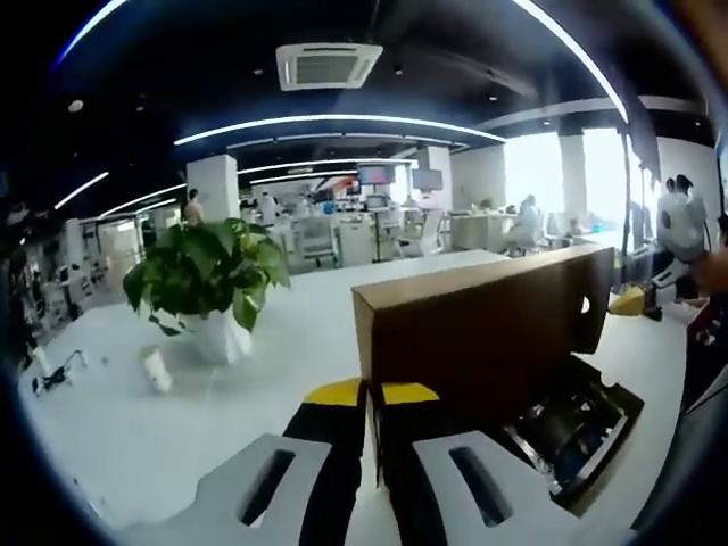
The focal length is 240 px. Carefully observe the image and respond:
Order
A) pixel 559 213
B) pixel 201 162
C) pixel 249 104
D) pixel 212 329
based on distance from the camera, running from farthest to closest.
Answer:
pixel 201 162
pixel 559 213
pixel 249 104
pixel 212 329

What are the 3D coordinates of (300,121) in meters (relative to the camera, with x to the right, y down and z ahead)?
(-1.336, -2.782, 3.689)

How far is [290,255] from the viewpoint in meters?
3.201

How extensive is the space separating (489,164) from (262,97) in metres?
5.226

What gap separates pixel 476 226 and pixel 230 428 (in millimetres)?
4154

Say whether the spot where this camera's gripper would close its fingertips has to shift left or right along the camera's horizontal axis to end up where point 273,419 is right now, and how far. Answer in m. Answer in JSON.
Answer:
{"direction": "left", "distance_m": 0.148}

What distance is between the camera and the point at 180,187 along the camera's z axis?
4002mm

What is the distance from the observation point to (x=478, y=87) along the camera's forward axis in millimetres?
2632

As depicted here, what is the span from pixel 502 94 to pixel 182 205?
22.524ft

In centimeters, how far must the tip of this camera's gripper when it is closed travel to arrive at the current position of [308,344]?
41.3

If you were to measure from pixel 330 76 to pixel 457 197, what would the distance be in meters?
5.226

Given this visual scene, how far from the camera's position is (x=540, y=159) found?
3.839m

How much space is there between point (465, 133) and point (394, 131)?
1.752 m

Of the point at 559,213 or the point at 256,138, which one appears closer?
the point at 559,213

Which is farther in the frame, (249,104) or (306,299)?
(249,104)

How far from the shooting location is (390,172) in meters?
3.320

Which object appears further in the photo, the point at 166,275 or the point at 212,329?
the point at 212,329

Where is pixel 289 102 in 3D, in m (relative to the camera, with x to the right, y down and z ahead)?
(-1.278, -2.579, 2.861)

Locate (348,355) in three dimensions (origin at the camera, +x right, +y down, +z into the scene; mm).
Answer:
(-48, 167, 454)

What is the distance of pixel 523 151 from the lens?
164.36 inches

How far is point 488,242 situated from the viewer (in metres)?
3.524

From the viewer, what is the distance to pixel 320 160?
591.6 cm

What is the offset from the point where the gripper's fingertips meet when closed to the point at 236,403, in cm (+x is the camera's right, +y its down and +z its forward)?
(-22.8, 17.2, 18.7)

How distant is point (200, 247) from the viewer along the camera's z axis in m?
0.306

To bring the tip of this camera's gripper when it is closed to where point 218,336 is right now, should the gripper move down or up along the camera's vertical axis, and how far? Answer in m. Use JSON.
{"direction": "down", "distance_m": 0.078}

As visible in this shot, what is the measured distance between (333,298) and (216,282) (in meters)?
0.419

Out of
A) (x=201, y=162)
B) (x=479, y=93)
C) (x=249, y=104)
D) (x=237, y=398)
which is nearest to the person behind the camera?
(x=237, y=398)
